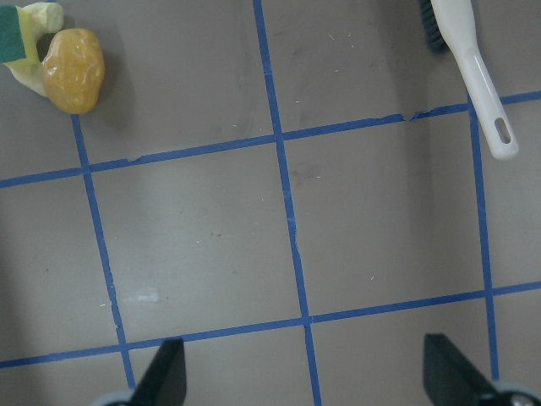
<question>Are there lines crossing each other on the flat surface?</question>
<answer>Yes, lines cross to form a grid on the surface.</answer>
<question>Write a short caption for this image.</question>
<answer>Gripper view of objects on a grid-marked surface</answer>
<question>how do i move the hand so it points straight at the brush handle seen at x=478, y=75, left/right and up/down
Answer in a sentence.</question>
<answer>Aiming the tool tip at the brush handle seen at x=478, y=75 without moving forward requires 20.1 centimetres to the right and 16.5 centimetres up.</answer>
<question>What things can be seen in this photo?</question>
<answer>A white-handled brush, a rounded yellow-orange object, a white, yellow and green object, dark gripper fingers, and a gridded surface</answer>
